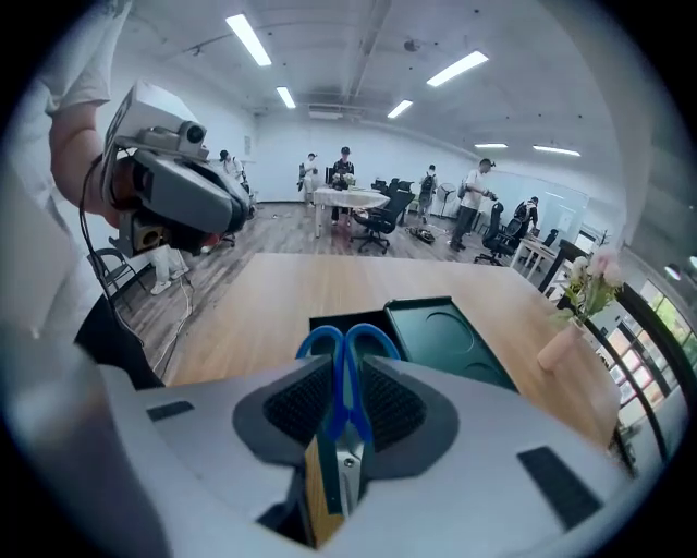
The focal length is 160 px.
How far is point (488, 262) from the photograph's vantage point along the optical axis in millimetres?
2536

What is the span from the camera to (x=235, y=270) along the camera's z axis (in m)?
1.74

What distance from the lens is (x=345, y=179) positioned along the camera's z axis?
2.51 metres

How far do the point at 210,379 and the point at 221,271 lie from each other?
2003 millimetres

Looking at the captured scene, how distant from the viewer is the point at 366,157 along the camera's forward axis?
14.469 feet

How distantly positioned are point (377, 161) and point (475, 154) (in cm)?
362.7

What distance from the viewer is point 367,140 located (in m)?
4.14

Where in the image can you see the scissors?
[318, 341]

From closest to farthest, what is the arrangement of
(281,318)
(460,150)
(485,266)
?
(281,318) < (485,266) < (460,150)

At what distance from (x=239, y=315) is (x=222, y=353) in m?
0.09

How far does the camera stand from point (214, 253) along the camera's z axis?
6.741 feet

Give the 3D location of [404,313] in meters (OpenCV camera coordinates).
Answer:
(0.094, 0.060, 0.255)

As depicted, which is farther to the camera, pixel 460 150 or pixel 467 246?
pixel 460 150

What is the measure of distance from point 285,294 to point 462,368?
364mm

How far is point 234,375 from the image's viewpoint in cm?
20.2

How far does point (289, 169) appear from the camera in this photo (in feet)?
15.02

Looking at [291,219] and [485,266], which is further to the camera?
[291,219]

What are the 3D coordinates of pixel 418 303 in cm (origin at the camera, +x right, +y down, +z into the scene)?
(12.4, 4.7, 27.0)
